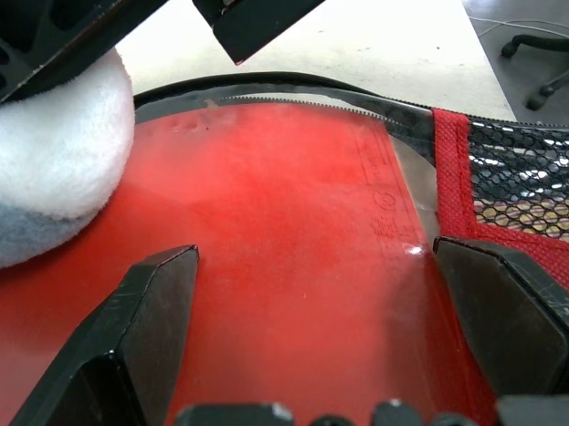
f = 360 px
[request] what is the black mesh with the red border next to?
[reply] it's next to the big smooth red surface, on its right side.
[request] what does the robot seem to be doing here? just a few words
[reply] handling a zippered bag or pouch
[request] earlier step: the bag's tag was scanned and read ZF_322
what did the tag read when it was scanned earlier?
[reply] the tag read ZF_322.
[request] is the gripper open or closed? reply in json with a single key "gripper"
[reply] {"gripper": "open"}
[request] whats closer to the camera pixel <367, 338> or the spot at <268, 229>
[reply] pixel <367, 338>
